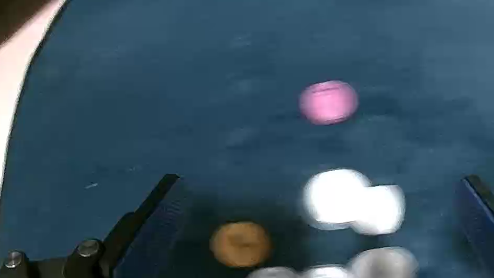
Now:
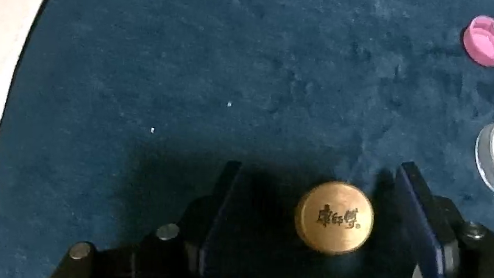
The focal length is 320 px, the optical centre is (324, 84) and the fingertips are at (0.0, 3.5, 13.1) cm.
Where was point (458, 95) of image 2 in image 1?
[293, 153]
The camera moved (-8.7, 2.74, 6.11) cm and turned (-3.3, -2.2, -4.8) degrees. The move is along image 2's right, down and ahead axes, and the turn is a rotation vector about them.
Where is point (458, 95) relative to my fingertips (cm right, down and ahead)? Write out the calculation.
Match in image 1: (293, 153)
Lens distortion: small
With the camera's turn undone = (293, 153) rotated by (3.3, 2.2, 4.8) degrees = (301, 131)
Shift in x = 301 − 458 = -157 px
Pixels from centre = 301 − 324 = -23 px
Depth = (focal length × move right − pixels from centre × move ahead) ÷ shift = (320 × (-8.7) − (-23) × 6.11) ÷ (-157) = (-2784 − (-140.53)) ÷ (-157) = -2643.47 ÷ (-157) = 16.8 cm
Right of the camera ≈ 7.5 cm
Down from the camera ≈ 0.6 cm
Offset = (right, down, depth) − fingertips = (7.5, 0.6, 16.8) − (0.0, 3.5, 13.1) = (7.5, -2.9, 3.7) cm
If I closed now, would that point be between the fingertips? no
